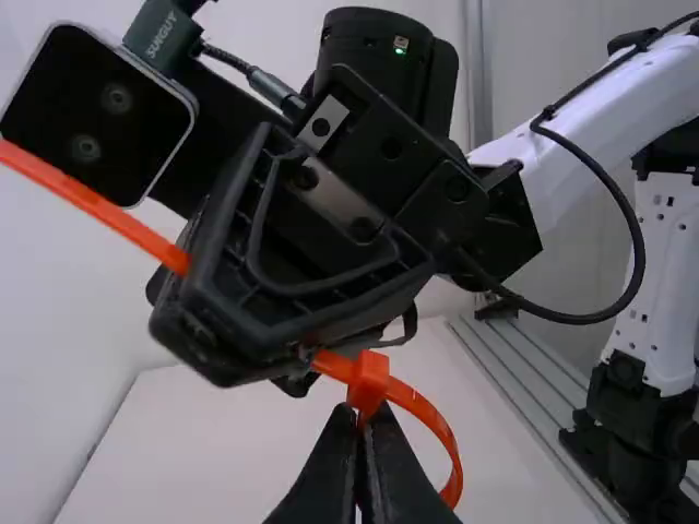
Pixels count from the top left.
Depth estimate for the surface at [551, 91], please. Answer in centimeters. 84.3 centimeters.
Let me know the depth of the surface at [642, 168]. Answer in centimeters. 36.6 centimeters.
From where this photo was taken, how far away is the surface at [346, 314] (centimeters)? 8.8 centimeters.
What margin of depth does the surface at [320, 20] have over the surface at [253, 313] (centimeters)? 69.5 centimeters.
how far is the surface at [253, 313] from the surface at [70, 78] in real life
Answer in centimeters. 10.6 centimeters.
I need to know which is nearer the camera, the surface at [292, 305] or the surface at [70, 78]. The surface at [292, 305].
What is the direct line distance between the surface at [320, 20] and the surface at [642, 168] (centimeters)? 62.0 centimeters.
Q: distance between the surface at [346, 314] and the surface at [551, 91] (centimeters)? 92.1 centimeters.
